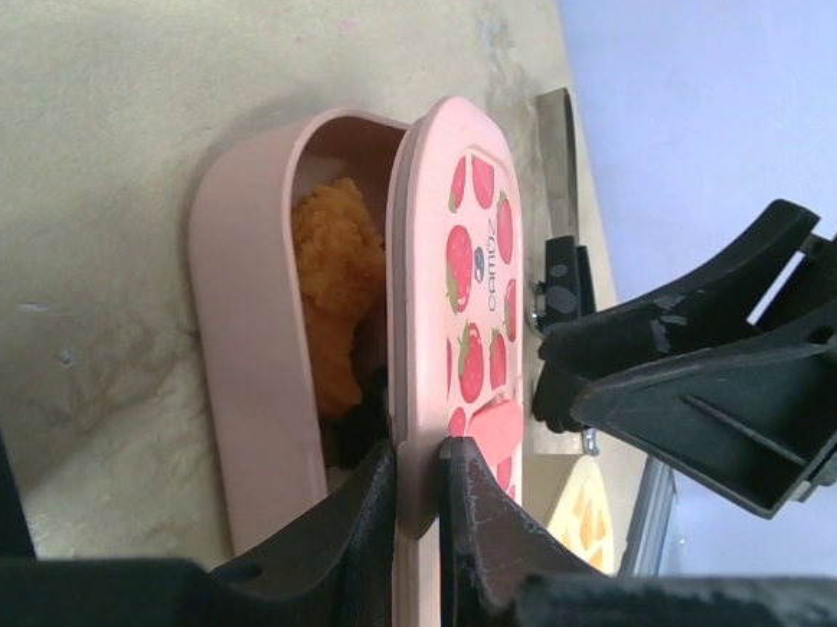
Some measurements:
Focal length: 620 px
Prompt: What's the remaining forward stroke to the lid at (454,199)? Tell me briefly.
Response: Approx. 4.9 centimetres.

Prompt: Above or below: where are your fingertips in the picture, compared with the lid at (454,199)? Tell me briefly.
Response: In the picture, the fingertips are below the lid at (454,199).

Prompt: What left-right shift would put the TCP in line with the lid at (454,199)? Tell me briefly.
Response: Maybe 0.6 centimetres right.

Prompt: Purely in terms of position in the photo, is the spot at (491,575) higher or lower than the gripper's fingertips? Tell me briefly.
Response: The spot at (491,575) is lower in the photo.

